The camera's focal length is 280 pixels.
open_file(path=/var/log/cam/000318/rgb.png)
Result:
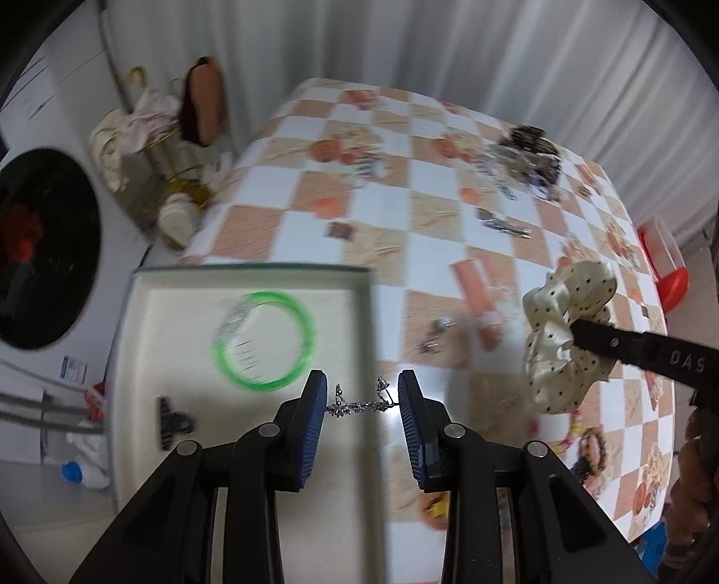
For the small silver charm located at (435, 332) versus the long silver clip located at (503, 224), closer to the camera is the small silver charm.
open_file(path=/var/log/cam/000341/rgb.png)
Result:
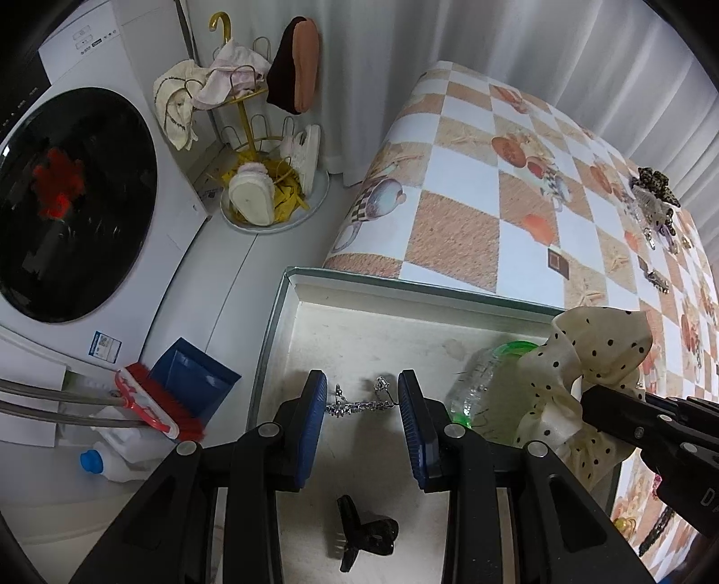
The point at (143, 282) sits 58.4 cm from the camera.
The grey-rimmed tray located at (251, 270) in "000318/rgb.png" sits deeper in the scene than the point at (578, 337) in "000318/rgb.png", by 6.1 cm.
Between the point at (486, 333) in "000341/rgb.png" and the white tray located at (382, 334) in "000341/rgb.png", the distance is 6.1 cm.
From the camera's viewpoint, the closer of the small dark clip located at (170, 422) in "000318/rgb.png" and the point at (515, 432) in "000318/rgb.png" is the small dark clip located at (170, 422) in "000318/rgb.png".
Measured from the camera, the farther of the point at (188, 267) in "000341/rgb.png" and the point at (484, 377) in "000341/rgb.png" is the point at (188, 267) in "000341/rgb.png".
